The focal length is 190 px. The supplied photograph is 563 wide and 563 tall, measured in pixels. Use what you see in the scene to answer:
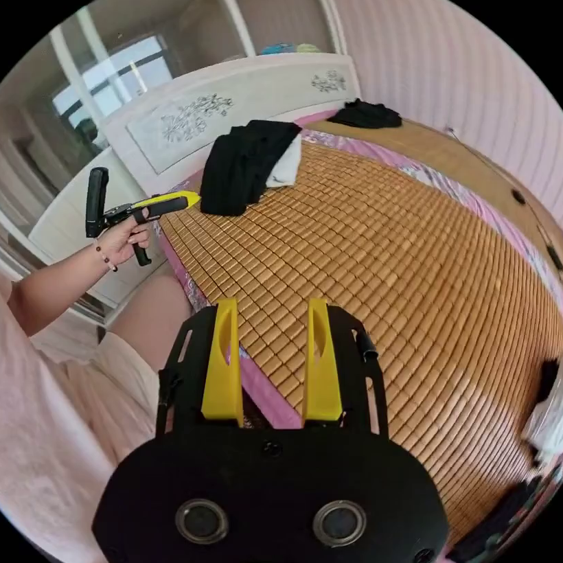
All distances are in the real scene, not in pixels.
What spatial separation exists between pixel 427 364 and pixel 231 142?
0.836 m

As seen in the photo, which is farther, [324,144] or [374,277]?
[324,144]

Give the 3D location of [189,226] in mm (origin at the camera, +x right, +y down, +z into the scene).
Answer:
(-342, -211, 671)

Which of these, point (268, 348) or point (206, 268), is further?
point (206, 268)

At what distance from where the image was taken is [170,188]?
95.3 centimetres

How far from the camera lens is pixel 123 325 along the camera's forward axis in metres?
0.370

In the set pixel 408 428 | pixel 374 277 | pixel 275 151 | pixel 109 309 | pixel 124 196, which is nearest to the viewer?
pixel 408 428

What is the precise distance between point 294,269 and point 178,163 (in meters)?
0.970

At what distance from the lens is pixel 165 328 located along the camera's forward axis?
42.0cm

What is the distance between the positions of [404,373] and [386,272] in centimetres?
23.5

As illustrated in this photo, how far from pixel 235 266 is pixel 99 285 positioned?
1.250 meters

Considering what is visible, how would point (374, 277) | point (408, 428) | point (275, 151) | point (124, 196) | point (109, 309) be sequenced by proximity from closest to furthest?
point (408, 428), point (374, 277), point (275, 151), point (124, 196), point (109, 309)

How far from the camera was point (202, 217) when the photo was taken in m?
0.685

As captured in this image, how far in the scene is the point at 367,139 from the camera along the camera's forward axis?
0.824 m

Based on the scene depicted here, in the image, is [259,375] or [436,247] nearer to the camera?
[259,375]

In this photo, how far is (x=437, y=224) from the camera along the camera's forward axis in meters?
0.481

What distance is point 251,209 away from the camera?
0.641 m

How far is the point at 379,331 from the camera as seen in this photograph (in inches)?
14.29

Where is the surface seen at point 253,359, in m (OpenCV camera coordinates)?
(-0.056, 0.157, 0.371)

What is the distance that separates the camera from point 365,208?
556mm

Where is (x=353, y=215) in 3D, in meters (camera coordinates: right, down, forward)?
(0.214, -0.200, 0.546)

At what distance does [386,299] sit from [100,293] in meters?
1.680

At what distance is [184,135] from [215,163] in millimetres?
515
